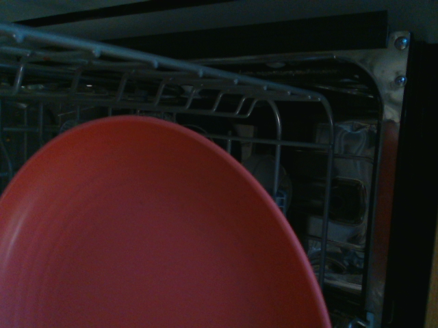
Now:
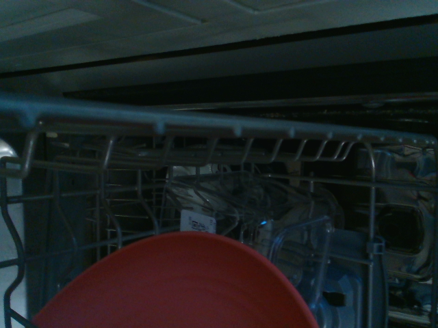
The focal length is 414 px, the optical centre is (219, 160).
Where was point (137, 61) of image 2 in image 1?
[72, 19]
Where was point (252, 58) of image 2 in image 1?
[172, 18]
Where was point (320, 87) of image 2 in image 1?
[229, 47]
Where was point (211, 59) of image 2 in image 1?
[137, 18]
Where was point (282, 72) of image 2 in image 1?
[198, 32]
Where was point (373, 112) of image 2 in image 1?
[276, 73]
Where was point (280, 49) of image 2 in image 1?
[195, 10]
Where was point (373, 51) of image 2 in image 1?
[271, 14]
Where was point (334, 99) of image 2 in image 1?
[241, 59]
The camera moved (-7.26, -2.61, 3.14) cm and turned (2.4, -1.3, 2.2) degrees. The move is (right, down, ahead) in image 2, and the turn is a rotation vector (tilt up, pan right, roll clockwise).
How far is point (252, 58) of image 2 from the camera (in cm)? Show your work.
Same point in image 1: (172, 18)
Lens distortion: small
Without the rotation = (172, 18) rotated by (-2.4, 1.3, -2.2) degrees = (177, 39)
Parallax in x = 177 - 252 = -75 px
Pixels from centre = 177 - 219 = -42 px
Depth = (focal length * move right - pixels from centre * move ahead) / parallax = (414 * (-7.26) - (-42) * 3.14) / (-75) = (-3005.64 - (-131.88)) / (-75) = -2873.76 / (-75) = 38.3 cm
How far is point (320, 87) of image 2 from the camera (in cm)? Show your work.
Same point in image 1: (229, 47)
Lens distortion: small
Without the rotation = (229, 47) rotated by (-2.4, 1.3, -2.2) degrees = (234, 65)
Parallax in x = 234 - 320 = -86 px
Pixels from centre = 234 - 219 = 15 px
Depth = (focal length * move right - pixels from centre * move ahead) / parallax = (414 * (-7.26) - 15 * 3.14) / (-86) = (-3005.64 - 47.1) / (-86) = -3052.74 / (-86) = 35.5 cm
